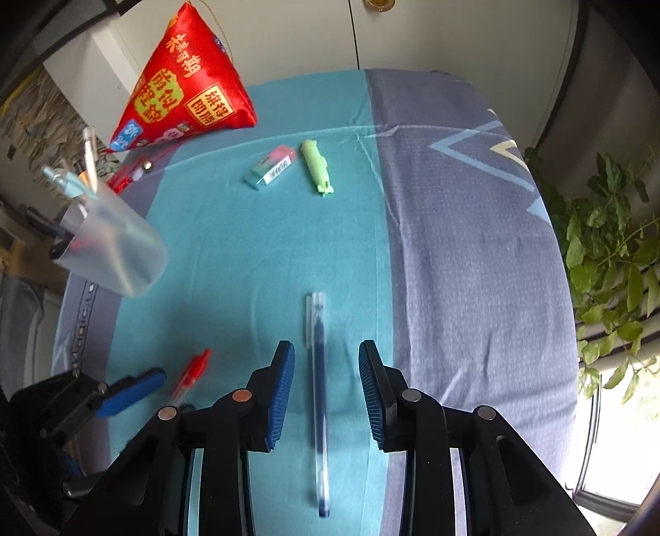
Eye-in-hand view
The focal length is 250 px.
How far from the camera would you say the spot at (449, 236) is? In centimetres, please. around 16.2 cm
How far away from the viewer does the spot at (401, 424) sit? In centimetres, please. around 6.6 cm
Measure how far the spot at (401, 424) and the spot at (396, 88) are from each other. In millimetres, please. around 339 mm
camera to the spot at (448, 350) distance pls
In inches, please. around 5.3 in
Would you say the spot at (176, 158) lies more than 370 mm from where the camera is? no
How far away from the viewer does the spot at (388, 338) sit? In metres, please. around 0.144 m
